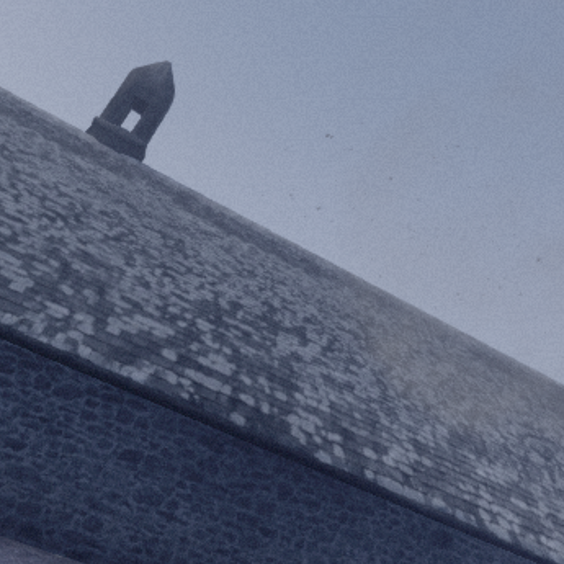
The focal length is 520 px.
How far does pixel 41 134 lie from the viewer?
16.0 m

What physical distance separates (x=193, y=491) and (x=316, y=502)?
2.55 metres

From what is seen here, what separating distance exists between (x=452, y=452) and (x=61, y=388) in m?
9.67

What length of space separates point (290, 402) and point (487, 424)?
7.41m

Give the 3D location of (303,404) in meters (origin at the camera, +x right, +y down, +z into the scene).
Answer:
(0.54, 2.69, 12.55)

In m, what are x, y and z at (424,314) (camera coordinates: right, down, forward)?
(5.57, 1.15, 20.35)

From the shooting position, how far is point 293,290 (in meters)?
16.7

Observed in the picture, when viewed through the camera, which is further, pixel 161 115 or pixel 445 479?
pixel 161 115

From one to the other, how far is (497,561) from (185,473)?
753 cm

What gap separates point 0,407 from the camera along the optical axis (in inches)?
390

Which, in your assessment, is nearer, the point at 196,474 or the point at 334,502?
the point at 196,474

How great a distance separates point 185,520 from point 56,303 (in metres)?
4.82

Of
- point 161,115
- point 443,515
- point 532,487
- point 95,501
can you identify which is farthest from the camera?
point 161,115

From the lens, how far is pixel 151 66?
1831cm

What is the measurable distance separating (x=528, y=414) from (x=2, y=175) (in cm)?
1772

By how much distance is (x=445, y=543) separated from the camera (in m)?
12.4

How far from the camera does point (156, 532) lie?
10.5 metres

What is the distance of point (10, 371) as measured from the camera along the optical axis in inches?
394

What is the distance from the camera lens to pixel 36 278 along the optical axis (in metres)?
11.2

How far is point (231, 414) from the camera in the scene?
11151 millimetres

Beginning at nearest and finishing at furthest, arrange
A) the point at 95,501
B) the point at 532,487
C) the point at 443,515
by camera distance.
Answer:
the point at 95,501
the point at 443,515
the point at 532,487

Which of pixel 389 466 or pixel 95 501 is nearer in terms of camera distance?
pixel 95 501

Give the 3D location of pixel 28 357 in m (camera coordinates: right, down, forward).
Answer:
(-4.51, 1.25, 10.12)
